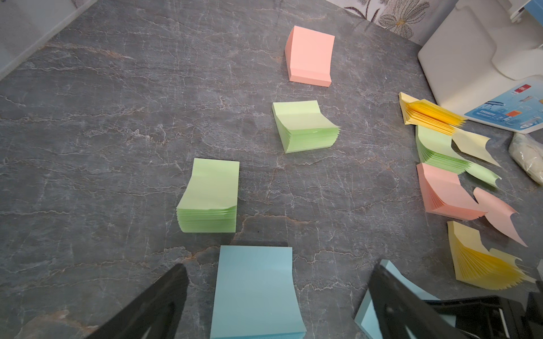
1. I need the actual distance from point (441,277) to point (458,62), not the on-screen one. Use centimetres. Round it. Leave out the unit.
38
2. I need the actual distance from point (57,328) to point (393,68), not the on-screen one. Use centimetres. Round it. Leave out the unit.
60
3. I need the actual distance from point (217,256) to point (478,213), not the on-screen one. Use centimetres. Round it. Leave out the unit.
37
